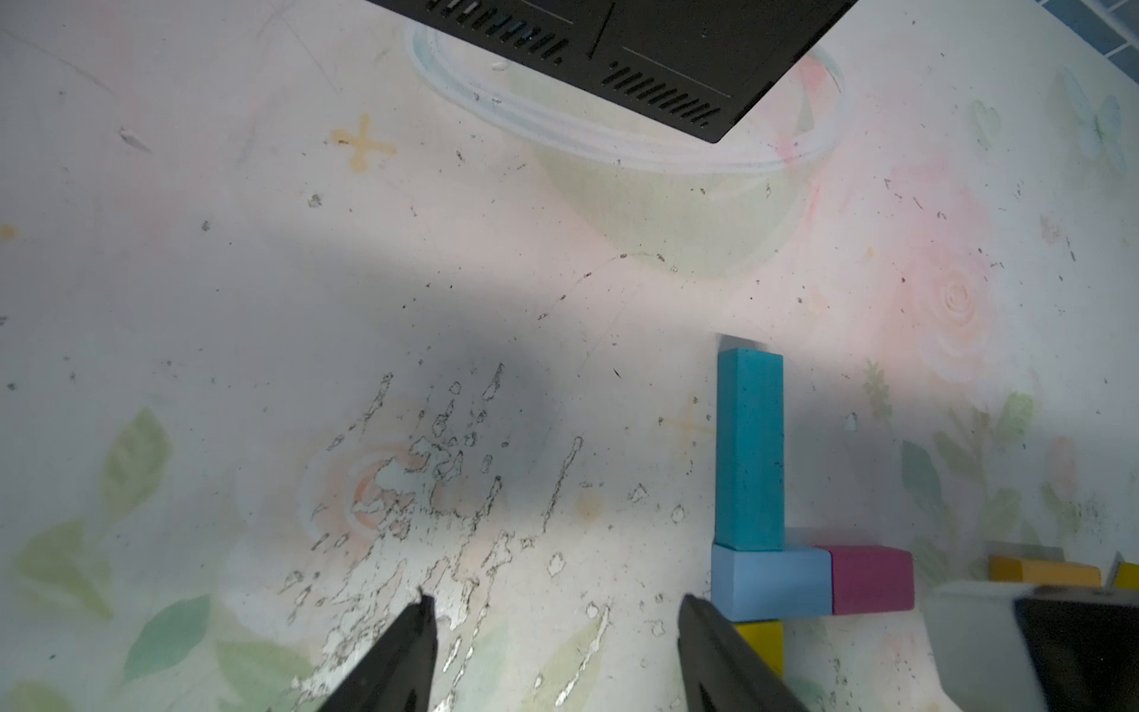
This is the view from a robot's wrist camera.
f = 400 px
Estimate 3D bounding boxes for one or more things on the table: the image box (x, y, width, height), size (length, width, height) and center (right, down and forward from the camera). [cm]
teal rectangular block: [715, 349, 69, 202]; [8.6, 2.9, 1.6]; [8.5, 4.2, 19.5] cm

